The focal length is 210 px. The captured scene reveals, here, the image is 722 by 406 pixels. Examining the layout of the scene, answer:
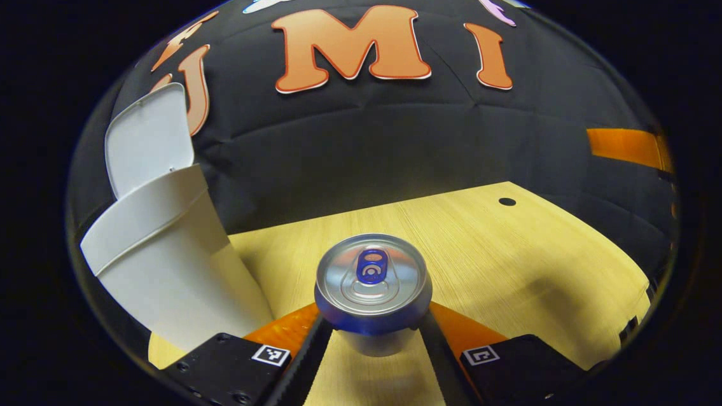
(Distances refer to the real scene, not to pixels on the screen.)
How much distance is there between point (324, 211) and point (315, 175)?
0.126 metres

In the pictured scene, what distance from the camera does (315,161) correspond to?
0.507 meters

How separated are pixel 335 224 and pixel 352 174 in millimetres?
157

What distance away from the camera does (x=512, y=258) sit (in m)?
0.286

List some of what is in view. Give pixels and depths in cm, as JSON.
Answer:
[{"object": "upright pop can", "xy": [371, 282], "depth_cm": 9.7}]

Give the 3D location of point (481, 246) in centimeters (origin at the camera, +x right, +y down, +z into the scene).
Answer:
(23.5, 9.4, 33.8)

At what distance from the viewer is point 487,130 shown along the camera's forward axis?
47.7 cm

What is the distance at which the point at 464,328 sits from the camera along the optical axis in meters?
0.083

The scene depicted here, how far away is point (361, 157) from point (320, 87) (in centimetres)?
22.8

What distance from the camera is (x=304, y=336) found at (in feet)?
0.276

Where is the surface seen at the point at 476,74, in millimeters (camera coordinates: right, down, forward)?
(307, -411, 383)

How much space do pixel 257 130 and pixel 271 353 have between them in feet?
1.729

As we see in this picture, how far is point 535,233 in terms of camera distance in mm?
327

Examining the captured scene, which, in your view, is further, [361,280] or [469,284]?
[469,284]

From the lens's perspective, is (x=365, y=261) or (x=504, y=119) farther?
(x=504, y=119)

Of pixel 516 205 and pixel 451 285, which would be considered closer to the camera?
pixel 451 285

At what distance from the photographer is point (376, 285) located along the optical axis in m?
0.096

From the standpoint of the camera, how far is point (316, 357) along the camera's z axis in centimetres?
7.8
